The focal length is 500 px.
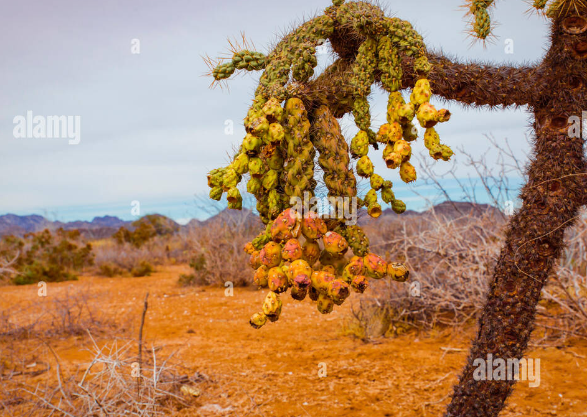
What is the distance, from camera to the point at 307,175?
1552 mm

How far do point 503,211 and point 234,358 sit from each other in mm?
3753

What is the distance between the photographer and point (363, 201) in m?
1.66

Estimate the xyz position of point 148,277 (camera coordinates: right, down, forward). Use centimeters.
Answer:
(-375, 181, 1317)

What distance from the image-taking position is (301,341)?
639cm

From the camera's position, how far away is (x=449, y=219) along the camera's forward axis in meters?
7.23

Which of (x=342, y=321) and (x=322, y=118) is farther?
(x=342, y=321)

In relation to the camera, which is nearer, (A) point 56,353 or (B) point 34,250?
(A) point 56,353

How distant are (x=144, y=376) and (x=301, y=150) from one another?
9.18 ft

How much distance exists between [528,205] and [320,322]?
554 cm

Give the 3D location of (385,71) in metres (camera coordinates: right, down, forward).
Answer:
(0.33, -0.50, 1.83)

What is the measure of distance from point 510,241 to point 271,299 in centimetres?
142

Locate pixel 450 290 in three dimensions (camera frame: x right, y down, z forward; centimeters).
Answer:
(204, 106, 631)

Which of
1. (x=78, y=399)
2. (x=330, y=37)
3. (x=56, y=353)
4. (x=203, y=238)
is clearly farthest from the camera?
(x=203, y=238)

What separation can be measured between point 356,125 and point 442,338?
4.96m

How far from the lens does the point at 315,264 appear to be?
1.46 metres

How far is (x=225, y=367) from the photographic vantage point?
5406 mm

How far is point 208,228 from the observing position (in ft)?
40.6

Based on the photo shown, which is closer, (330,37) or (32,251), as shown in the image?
(330,37)

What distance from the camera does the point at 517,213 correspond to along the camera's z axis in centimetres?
232

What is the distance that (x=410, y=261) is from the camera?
23.1ft

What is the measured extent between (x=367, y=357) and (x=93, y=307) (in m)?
4.68

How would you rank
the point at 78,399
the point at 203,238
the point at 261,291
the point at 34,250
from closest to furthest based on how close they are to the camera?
the point at 78,399
the point at 261,291
the point at 203,238
the point at 34,250
